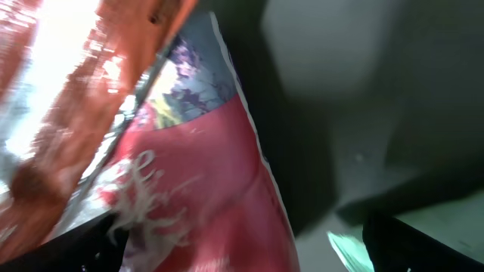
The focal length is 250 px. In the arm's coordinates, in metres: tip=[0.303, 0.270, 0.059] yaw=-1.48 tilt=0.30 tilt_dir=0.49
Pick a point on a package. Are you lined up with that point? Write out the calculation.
Package: pixel (185, 183)
Spot straight below the gripper: (240, 223)
Error right in the image ≈ -0.015 m
Error up in the image ≈ 0.021 m
Image right, in the arm's axes = (cos(yaw), sin(yaw)) = (cos(-1.48), sin(-1.48)) = (0.091, -0.996)
Image up, in the arm's axes = (-sin(yaw), cos(yaw)) = (0.996, 0.091)
Move = error right × image right + error up × image up = -0.015 × (0.091, -0.996) + 0.021 × (0.996, 0.091) = (0.020, 0.017) m
New position = tip + move = (0.303, 0.270) + (0.020, 0.017) = (0.323, 0.287) m
Distance to move = √(0.020² + 0.017²) = 0.026 m
Lined up (within 0.02 m)? 0.026 ≥ 0.02, so no
